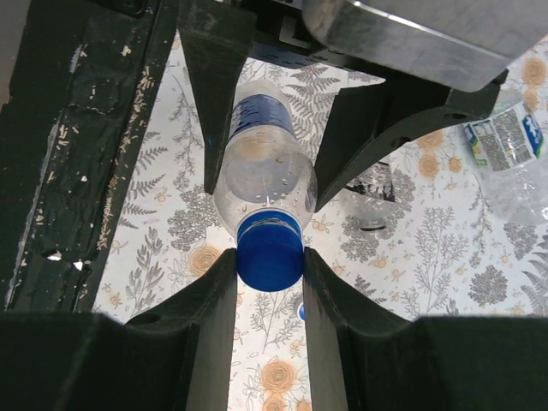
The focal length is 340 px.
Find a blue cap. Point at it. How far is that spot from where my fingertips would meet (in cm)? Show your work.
Where the fingertips would meet: pixel (271, 252), depth: about 14.9 cm
Blue cap: pixel (269, 250), depth: about 13.9 cm
Forward = object depth - fingertip depth = 13.9 - 14.9 = -1.0 cm
Right of the fingertips: about -0.1 cm
Down from the fingertips: about -0.2 cm
Total distance = sqrt(forward^2 + right^2 + down^2) = sqrt((-1.0)^2 + (-0.1)^2 + (-0.2)^2) = 1.0 cm
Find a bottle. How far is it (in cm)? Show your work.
Location: (265, 194)
Edge pixels: (219, 177), (316, 195)
Span in the image = sqrt((316 - 219)^2 + (195 - 177)^2) = 99 px
True span: about 5.4 cm
Depth = focal length * true span / span in the image = 340 * 5.4 / 99 = 18.5 cm
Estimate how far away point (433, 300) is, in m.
0.453
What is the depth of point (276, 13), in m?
0.135
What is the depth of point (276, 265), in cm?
14.2
